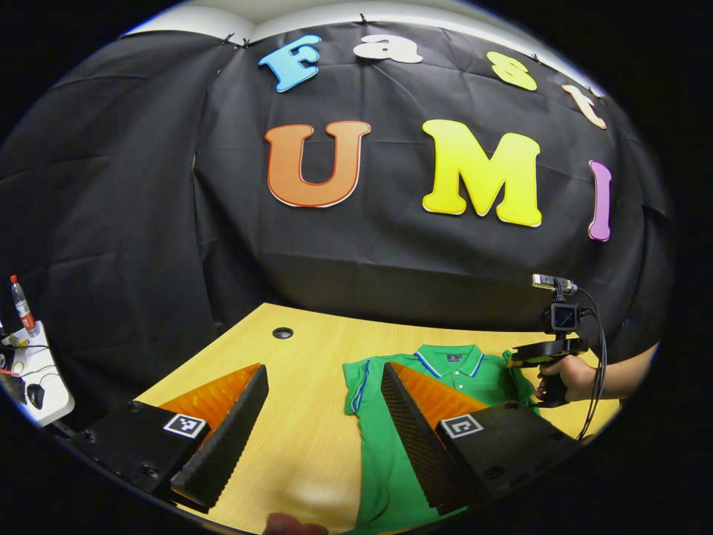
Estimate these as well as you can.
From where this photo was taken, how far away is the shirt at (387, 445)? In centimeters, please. 24.5
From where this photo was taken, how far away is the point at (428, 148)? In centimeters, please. 50.5
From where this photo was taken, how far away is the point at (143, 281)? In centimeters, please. 47.8
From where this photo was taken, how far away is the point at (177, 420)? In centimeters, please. 5.2
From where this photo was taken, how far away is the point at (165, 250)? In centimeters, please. 53.1
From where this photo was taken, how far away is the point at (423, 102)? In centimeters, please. 47.6
